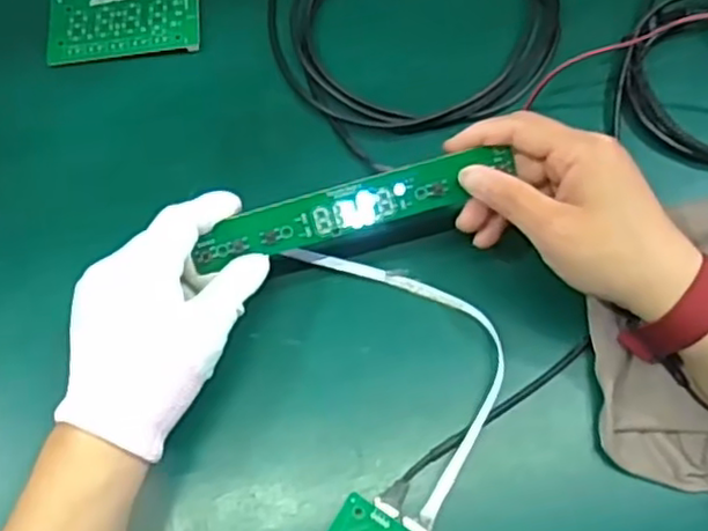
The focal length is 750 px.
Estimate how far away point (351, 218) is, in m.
0.40
